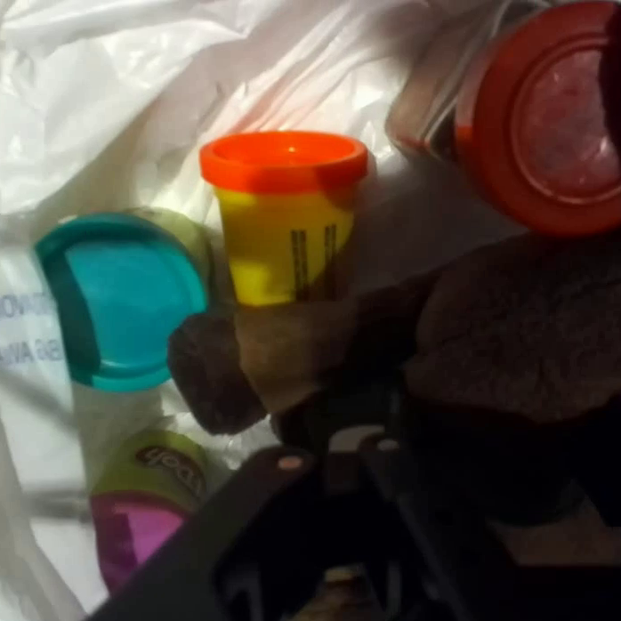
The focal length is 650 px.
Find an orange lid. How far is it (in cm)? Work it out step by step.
Position in the image: (266, 161)
Edges: (200, 162), (366, 162)
Apparent span = 366 − 200 = 166 px
True span ≈ 4.7 cm
Distance from the camera = focal length × true span ÷ apparent span = 650 × 4.7 ÷ 166 = 18.4 cm
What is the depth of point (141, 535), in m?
0.205
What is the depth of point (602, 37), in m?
0.113
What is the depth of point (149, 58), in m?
0.162
